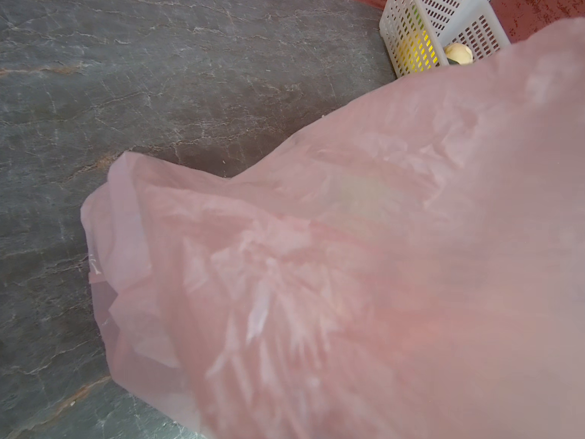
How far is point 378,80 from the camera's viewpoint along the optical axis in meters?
0.47

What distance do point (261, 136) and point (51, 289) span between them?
0.24 metres

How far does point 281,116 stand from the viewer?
13.75 inches

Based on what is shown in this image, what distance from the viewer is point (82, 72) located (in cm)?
26.8

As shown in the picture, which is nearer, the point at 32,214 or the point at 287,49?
the point at 32,214

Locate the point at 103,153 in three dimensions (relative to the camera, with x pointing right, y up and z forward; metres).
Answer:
(-0.179, 0.058, 0.251)

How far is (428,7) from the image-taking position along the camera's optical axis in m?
0.52

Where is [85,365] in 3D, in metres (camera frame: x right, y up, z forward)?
(-0.155, -0.103, 0.198)

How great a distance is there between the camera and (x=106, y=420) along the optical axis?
19.3 cm

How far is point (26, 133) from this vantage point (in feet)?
0.76

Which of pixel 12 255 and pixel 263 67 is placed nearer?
pixel 12 255

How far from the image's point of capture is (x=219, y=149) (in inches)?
11.74

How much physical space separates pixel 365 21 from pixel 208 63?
37.1 centimetres

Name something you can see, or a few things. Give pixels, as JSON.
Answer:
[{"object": "film", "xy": [375, 269]}]

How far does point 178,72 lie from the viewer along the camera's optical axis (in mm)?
311

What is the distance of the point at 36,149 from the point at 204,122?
14.8cm

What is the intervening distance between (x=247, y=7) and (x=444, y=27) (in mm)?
464

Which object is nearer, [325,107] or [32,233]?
[32,233]
